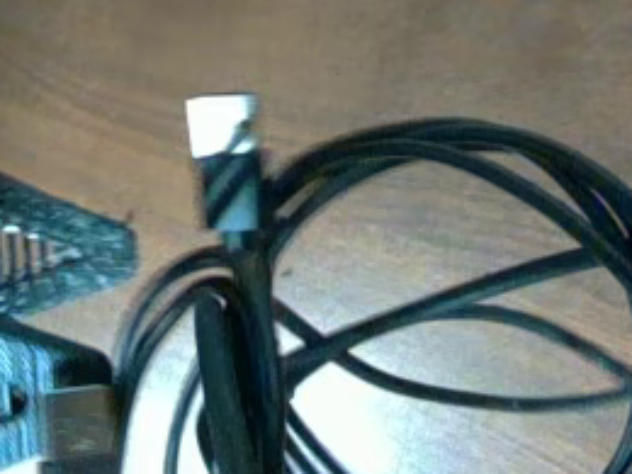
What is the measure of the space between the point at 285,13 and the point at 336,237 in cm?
11.5

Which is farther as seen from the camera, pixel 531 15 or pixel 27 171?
pixel 27 171

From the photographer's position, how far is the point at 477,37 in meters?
0.320

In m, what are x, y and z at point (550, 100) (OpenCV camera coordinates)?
(0.085, -0.050, 0.299)

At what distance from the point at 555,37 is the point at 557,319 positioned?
0.339ft

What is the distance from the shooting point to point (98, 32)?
1.654 feet

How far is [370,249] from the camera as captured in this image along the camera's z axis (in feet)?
1.157

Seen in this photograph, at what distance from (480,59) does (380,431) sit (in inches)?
6.38

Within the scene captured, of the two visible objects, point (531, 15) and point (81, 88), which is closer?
point (531, 15)

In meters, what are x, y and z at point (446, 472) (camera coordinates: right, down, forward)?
(0.053, 0.097, 0.325)

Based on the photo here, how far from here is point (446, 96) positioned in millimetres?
329

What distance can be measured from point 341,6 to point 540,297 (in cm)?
16.2

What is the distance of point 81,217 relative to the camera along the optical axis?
0.757 ft

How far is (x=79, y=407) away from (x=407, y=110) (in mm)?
233

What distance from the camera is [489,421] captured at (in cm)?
31.2

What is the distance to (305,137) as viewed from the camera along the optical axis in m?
0.382

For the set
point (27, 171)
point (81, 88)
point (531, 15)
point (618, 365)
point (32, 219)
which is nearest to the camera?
point (32, 219)

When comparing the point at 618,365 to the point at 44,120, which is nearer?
the point at 618,365

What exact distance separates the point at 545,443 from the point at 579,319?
1.91 inches

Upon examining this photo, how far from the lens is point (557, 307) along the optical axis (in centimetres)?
29.5

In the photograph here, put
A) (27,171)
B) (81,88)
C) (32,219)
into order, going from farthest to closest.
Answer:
(27,171), (81,88), (32,219)

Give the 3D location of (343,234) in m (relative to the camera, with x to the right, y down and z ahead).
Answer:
(0.012, -0.001, 0.364)

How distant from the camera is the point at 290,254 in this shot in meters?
0.386
